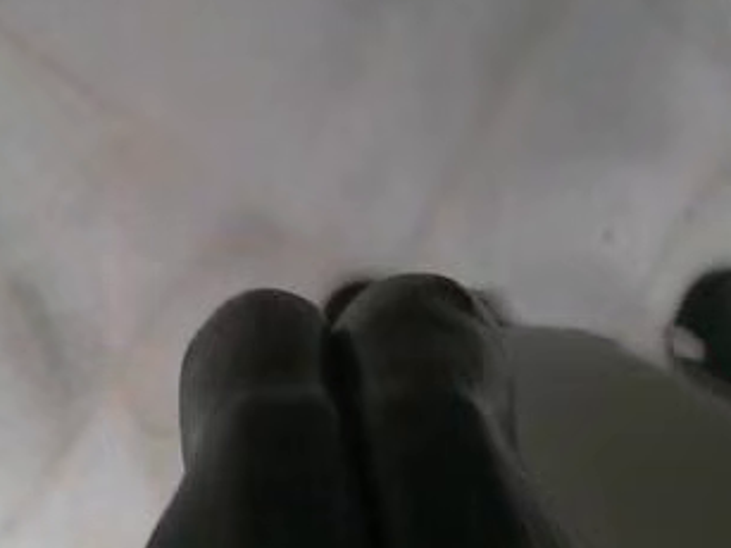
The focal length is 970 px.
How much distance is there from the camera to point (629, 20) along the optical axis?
0.598 meters

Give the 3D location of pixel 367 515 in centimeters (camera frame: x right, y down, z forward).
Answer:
(0.0, 1.6, 6.5)

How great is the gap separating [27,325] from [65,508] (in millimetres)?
118

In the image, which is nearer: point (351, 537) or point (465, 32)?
point (351, 537)

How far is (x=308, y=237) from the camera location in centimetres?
58.6

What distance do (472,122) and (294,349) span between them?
1.710 feet

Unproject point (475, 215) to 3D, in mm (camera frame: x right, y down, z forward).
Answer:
(64, -35, 594)

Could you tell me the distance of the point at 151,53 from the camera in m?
0.571

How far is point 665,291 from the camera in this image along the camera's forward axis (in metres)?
0.606

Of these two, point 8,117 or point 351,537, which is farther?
point 8,117

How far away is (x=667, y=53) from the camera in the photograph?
602 mm

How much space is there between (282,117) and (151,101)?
7.9 centimetres

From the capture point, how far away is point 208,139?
22.74 inches

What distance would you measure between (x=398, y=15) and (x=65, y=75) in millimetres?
201

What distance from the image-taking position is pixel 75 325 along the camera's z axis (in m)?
0.579

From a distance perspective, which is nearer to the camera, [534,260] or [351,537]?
[351,537]

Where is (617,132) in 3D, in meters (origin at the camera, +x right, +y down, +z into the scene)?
(0.149, -0.084, 0.601)

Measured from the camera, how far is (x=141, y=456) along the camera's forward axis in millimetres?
592

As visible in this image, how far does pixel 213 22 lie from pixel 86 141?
103 mm

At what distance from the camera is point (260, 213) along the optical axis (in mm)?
583

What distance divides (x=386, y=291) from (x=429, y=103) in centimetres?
50.8
